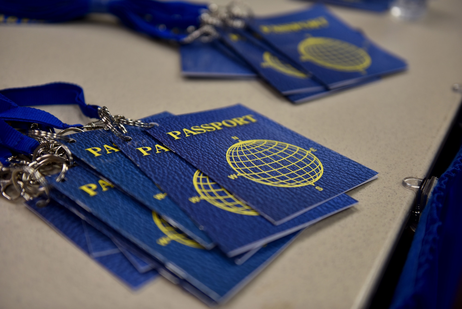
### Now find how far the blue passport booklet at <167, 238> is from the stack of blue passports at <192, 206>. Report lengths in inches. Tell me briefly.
Roughly 0.8 inches.

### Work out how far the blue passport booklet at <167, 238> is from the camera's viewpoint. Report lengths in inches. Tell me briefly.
It's roughly 10.2 inches from the lens.

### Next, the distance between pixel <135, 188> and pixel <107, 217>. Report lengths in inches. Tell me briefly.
Straight line: 0.9 inches.

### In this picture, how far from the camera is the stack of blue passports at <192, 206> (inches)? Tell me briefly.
Its depth is about 10.6 inches.

